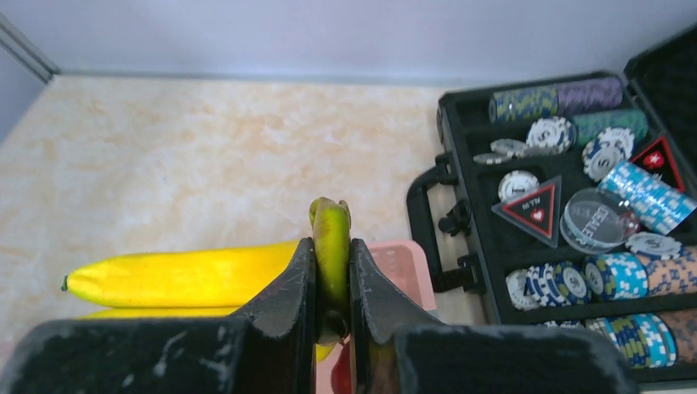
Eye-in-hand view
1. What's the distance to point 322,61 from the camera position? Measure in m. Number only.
0.560
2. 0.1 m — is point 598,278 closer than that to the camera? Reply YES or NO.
NO
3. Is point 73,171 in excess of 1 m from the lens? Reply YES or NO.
NO
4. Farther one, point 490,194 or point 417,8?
point 417,8
